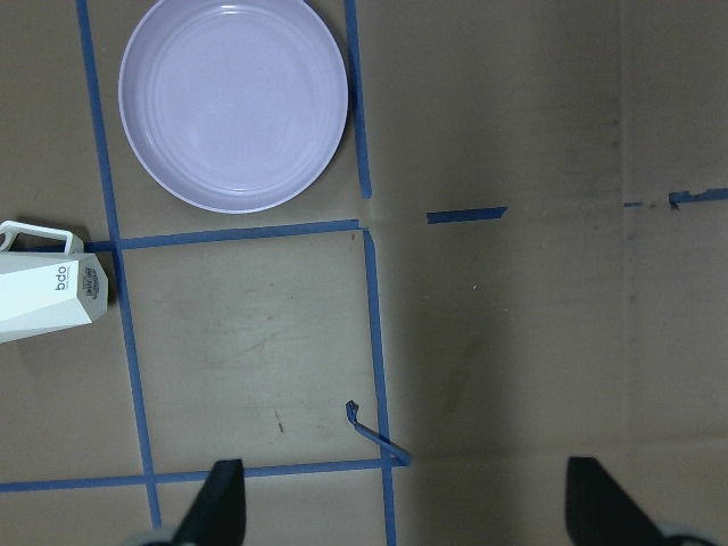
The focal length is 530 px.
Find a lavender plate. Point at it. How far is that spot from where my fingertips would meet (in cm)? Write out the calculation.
Where the fingertips would meet: pixel (407, 464), depth: about 16.0 cm
Lavender plate: pixel (233, 102), depth: about 47.1 cm
Ahead = object depth - fingertip depth = 47.1 - 16.0 = 31.1 cm
Right of the fingertips: about -13.1 cm
Down from the fingertips: about -21.1 cm
Straight-line distance = sqrt(ahead^2 + right^2 + down^2) = sqrt(31.1^2 + (-13.1)^2 + (-21.1)^2) = 39.8 cm
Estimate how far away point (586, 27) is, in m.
0.462
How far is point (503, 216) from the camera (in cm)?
48.6
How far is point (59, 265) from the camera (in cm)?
44.5
